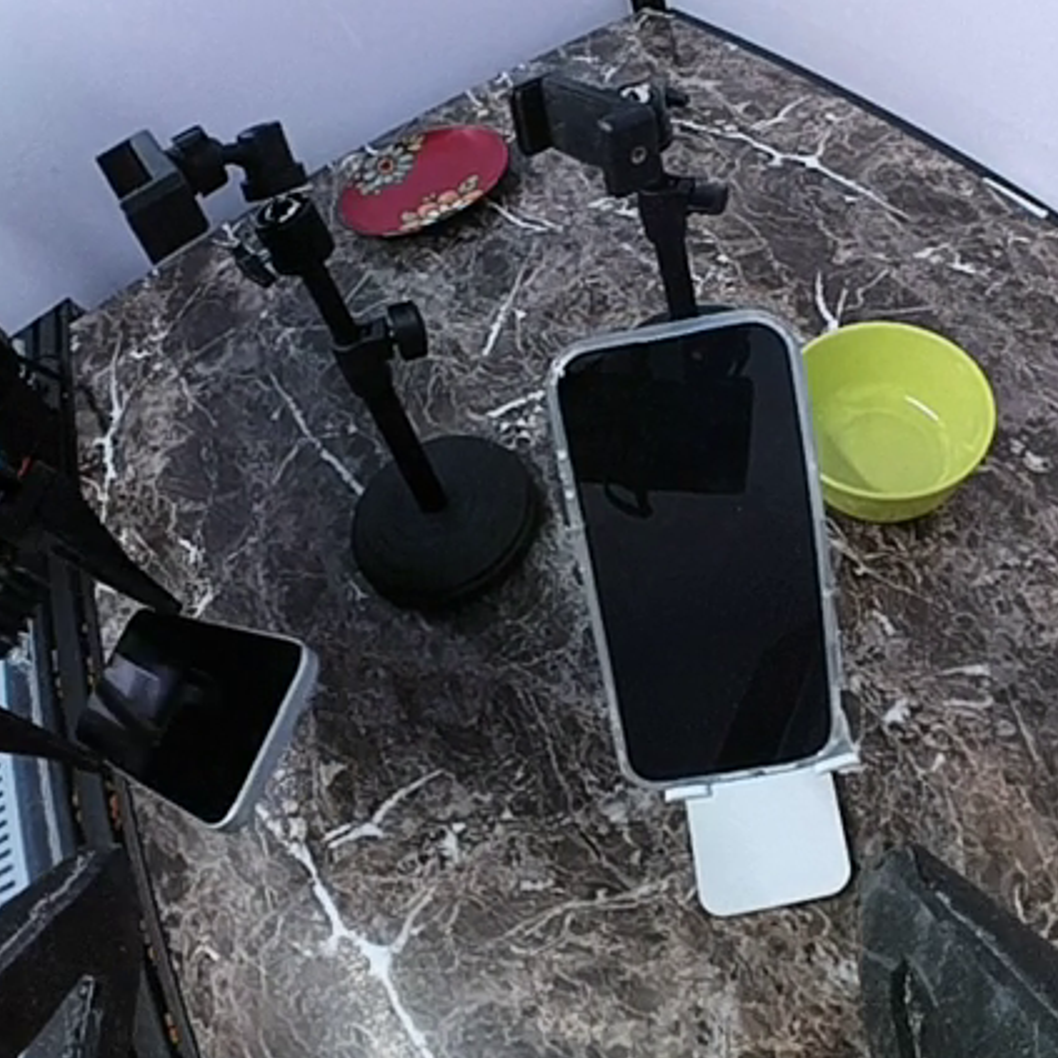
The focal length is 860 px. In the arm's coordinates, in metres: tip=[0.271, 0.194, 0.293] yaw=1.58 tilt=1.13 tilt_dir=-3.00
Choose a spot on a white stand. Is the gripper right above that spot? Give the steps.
White stand: pixel (771, 846)
Where the gripper would land: (683, 1000)
Offset right in the image ≈ 0.044 m
Offset up in the image ≈ 0.063 m
Image right, in the arm's axes = (cos(yaw), sin(yaw)) = (cos(1.58), sin(1.58)) = (-0.009, 1.000)
Image up, in the arm's axes = (-sin(yaw), cos(yaw)) = (-1.000, -0.009)
Move = offset right · image right + offset up · image up = 0.044 · (-0.009, 1.000) + 0.063 · (-1.000, -0.009) = (-0.063, 0.043) m
New position = tip + move = (0.271, 0.194) + (-0.063, 0.043) = (0.208, 0.237) m
Distance to move = √((-0.063)² + 0.043²) = 0.076 m
Lined up (within 0.02 m)? 0.076 ≥ 0.02, so no
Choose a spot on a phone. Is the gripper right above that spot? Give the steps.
Phone: pixel (681, 421)
Where the gripper would land: (683, 1000)
Offset right in the image ≈ 0.030 m
Offset up in the image ≈ 0.146 m
Image right, in the arm's axes = (cos(yaw), sin(yaw)) = (cos(1.58), sin(1.58)) = (-0.009, 1.000)
Image up, in the arm's axes = (-sin(yaw), cos(yaw)) = (-1.000, -0.009)
Move = offset right · image right + offset up · image up = 0.030 · (-0.009, 1.000) + 0.146 · (-1.000, -0.009) = (-0.146, 0.029) m
New position = tip + move = (0.271, 0.194) + (-0.146, 0.029) = (0.125, 0.223) m
Distance to move = √((-0.146)² + 0.029²) = 0.149 m
Lined up (within 0.02 m)? 0.149 ≥ 0.02, so no
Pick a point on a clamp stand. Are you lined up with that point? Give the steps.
Clamp stand: pixel (609, 131)
Where the gripper would land: (683, 1000)
Offset right in the image ≈ 0.027 m (measured parallel to the ground, though from here the point appears left of the landing spot)
Offset up in the image ≈ 0.280 m
Image right, in the arm's axes = (cos(yaw), sin(yaw)) = (cos(1.58), sin(1.58)) = (-0.009, 1.000)
Image up, in the arm's axes = (-sin(yaw), cos(yaw)) = (-1.000, -0.009)
Move = offset right · image right + offset up · image up = 0.027 · (-0.009, 1.000) + 0.280 · (-1.000, -0.009) = (-0.280, 0.024) m
New position = tip + move = (0.271, 0.194) + (-0.280, 0.024) = (-0.009, 0.218) m
Distance to move = √((-0.280)² + 0.024²) = 0.281 m
Lined up (within 0.02 m)? 0.281 ≥ 0.02, so no
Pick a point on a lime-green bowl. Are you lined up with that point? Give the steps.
Lime-green bowl: pixel (904, 406)
Where the gripper would land: (683, 1000)
Offset right in the image ≈ 0.157 m
Offset up in the image ≈ 0.278 m
Image right, in the arm's axes = (cos(yaw), sin(yaw)) = (cos(1.58), sin(1.58)) = (-0.009, 1.000)
Image up, in the arm's axes = (-sin(yaw), cos(yaw)) = (-1.000, -0.009)
Move = offset right · image right + offset up · image up = 0.157 · (-0.009, 1.000) + 0.278 · (-1.000, -0.009) = (-0.279, 0.154) m
New position = tip + move = (0.271, 0.194) + (-0.279, 0.154) = (-0.008, 0.348) m
Distance to move = √((-0.279)² + 0.154²) = 0.319 m
Lined up (within 0.02 m)? 0.319 ≥ 0.02, so no
